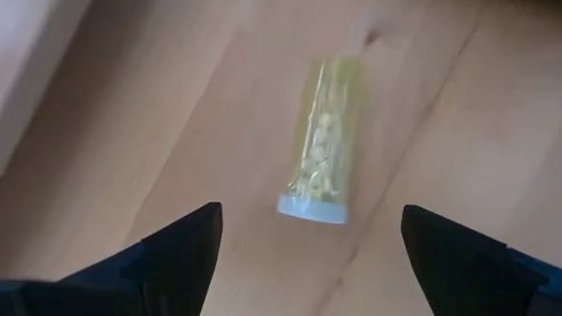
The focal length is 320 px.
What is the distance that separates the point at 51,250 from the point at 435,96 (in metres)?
0.198

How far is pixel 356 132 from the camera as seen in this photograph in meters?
0.135

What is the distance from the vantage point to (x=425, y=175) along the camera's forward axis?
0.423 ft

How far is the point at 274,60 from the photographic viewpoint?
0.467 feet

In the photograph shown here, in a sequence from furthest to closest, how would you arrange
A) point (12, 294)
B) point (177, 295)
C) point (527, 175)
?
1. point (527, 175)
2. point (177, 295)
3. point (12, 294)

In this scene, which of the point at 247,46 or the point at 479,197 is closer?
the point at 479,197

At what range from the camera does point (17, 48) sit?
4.50 inches

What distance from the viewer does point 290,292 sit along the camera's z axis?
13.8cm

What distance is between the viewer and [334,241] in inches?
5.32

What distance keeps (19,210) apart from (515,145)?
9.28 inches

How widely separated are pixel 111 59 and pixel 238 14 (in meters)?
0.068

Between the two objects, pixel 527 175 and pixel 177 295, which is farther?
pixel 527 175

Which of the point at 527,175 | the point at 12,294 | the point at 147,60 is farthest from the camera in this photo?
the point at 147,60

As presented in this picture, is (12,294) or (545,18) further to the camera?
(545,18)

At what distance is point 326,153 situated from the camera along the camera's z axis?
0.449ft

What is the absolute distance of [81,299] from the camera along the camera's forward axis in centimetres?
4.1

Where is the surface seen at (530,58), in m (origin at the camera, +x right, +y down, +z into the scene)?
(0.099, -0.039, 0.123)

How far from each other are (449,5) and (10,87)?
17.3 cm

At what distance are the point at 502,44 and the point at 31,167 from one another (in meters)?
0.228

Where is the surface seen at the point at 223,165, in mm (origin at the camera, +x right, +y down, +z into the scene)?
(-26, 3, 145)

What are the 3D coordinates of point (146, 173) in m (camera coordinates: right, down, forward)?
(-0.065, 0.007, 0.153)

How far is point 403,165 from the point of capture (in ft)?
0.428

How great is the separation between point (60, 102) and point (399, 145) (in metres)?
0.167
